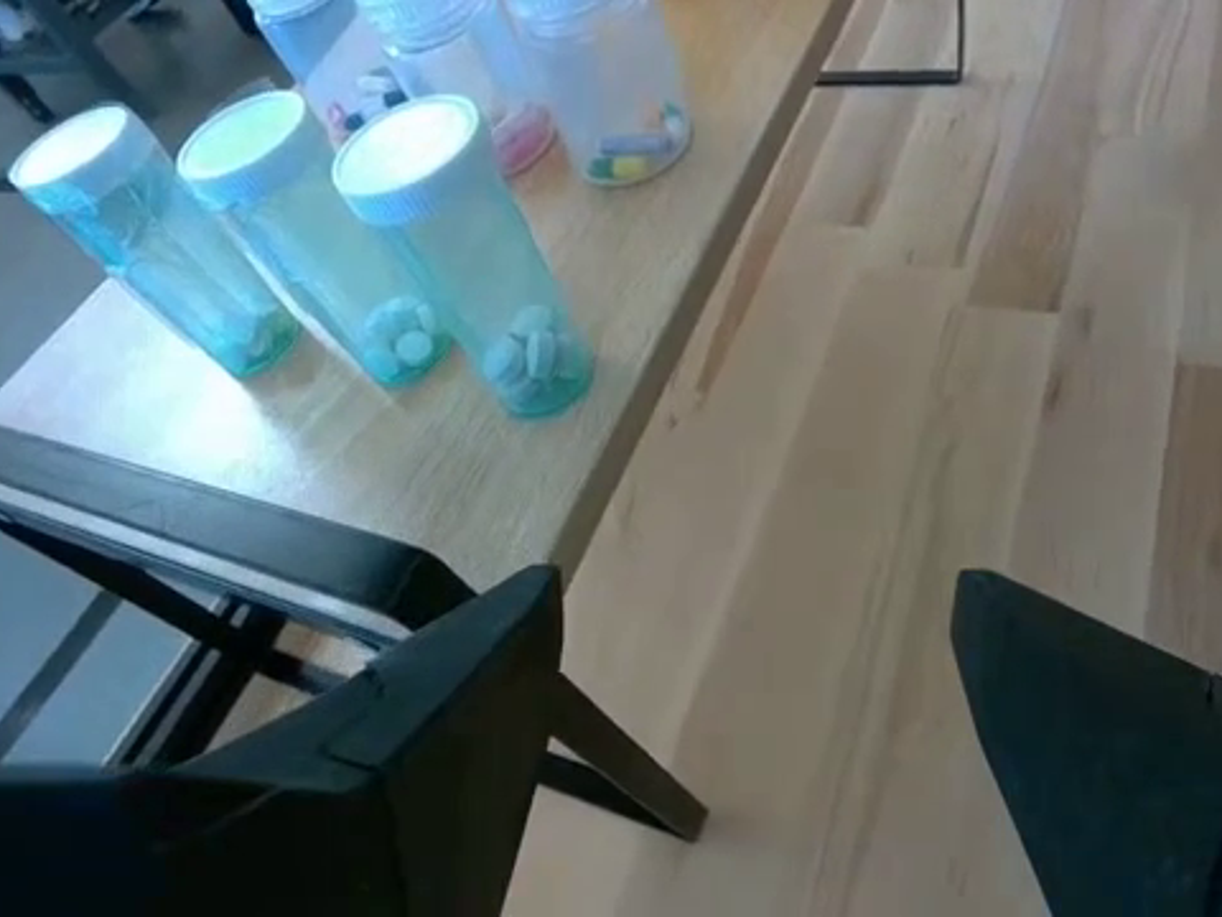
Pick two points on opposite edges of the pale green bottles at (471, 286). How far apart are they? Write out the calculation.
Real span ~ 6.4 cm
Endpoints: (392, 110), (530, 417)
Span in the image = sqrt((530 - 392)**2 + (417 - 110)**2) = 337 px
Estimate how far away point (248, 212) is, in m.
0.152
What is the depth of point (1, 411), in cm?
23.0
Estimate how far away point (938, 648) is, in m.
0.277
